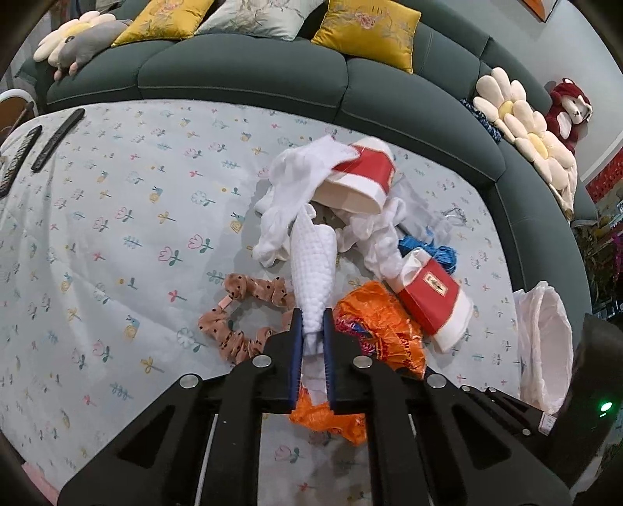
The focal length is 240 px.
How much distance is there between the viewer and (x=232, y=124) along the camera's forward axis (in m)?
0.284

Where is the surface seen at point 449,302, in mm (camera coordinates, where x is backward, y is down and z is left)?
(-199, 47, -131)

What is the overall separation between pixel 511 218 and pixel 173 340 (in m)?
0.964

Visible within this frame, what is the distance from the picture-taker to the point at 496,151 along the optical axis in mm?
685

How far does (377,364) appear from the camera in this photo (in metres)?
0.076

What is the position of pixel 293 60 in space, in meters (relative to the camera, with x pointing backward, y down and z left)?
(-0.562, -0.594, 0.060)

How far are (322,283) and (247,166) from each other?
0.189 m

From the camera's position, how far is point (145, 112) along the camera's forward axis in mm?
259

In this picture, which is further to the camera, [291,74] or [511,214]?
[511,214]

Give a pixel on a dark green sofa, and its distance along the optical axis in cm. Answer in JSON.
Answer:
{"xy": [241, 74], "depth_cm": 53.3}

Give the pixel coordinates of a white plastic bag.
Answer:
(545, 343)

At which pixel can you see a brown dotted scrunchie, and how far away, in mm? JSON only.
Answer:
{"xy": [245, 315], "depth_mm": 184}

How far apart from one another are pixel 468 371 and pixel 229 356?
248 mm

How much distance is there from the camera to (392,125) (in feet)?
2.085

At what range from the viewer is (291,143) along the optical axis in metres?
0.291

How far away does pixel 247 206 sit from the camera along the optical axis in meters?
0.230

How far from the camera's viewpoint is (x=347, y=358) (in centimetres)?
8.1

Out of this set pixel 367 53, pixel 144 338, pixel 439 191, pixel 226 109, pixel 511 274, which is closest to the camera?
pixel 144 338

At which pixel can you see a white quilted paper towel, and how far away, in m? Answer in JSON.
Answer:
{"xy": [313, 268], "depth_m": 0.130}

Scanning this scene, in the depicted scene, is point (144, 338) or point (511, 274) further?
point (511, 274)

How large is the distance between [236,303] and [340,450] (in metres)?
0.153
